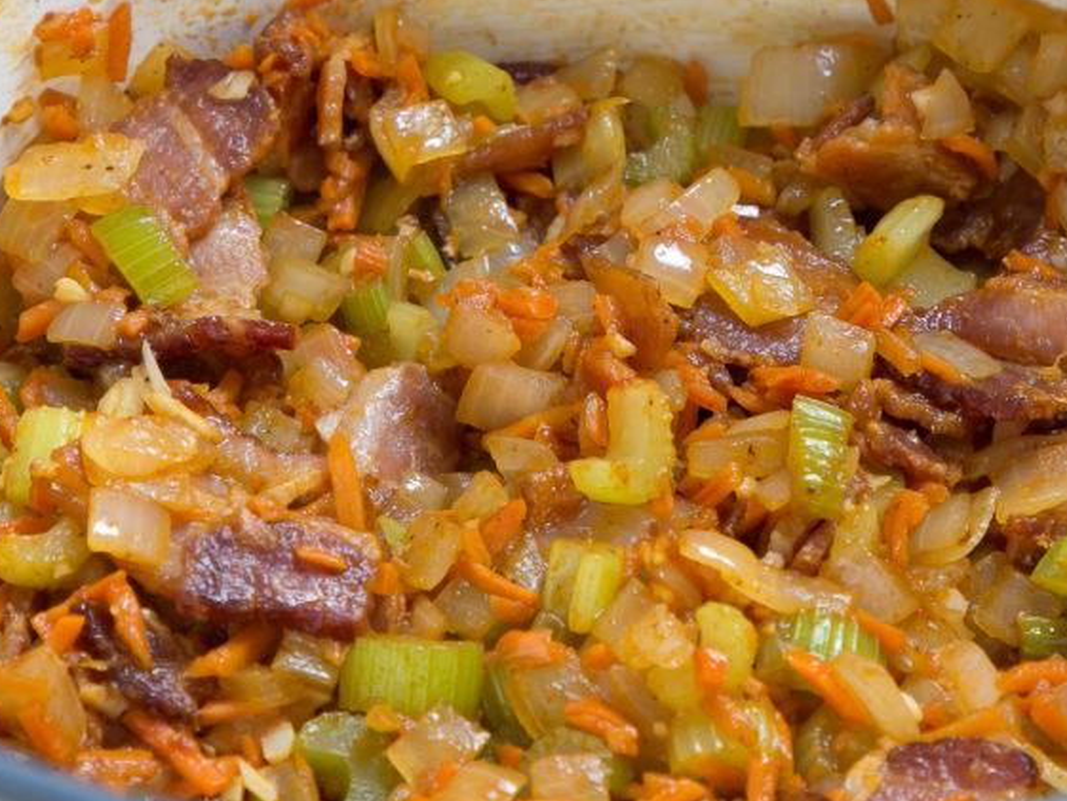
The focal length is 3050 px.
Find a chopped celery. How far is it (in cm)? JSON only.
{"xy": [411, 674], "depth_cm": 38.0}
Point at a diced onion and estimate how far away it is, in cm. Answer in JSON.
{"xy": [805, 80], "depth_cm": 45.2}
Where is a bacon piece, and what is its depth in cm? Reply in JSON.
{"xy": [1060, 322], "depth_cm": 41.3}
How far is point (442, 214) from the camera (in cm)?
43.9
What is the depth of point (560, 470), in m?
0.400
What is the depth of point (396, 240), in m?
0.433
